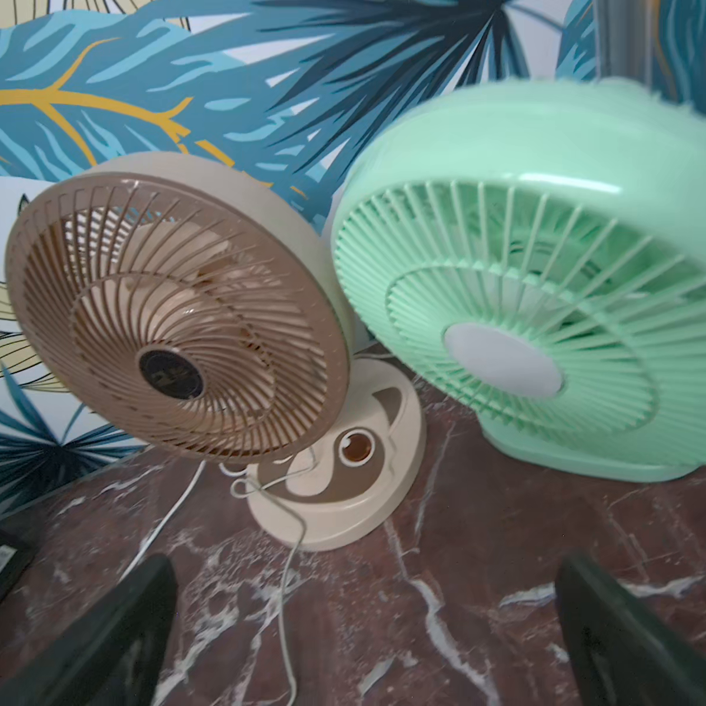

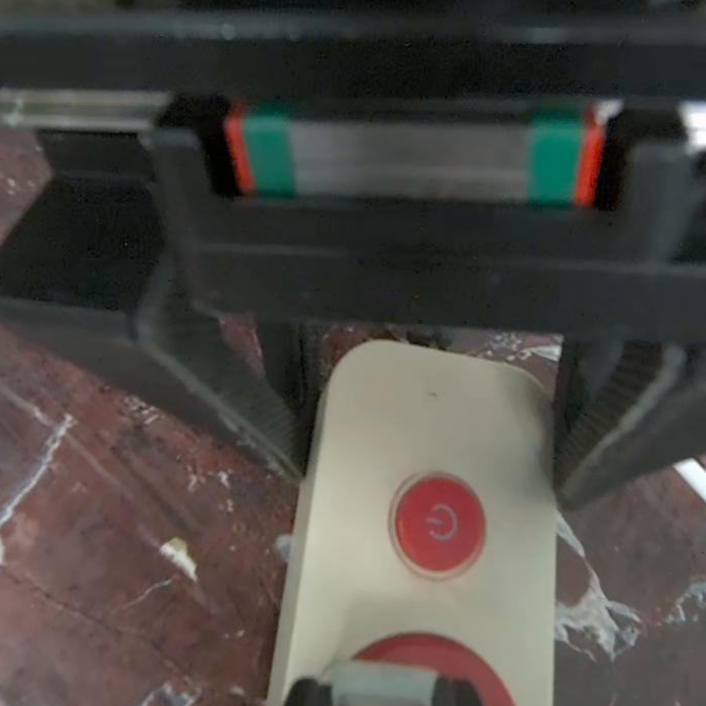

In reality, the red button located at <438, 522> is 17 millimeters wide.
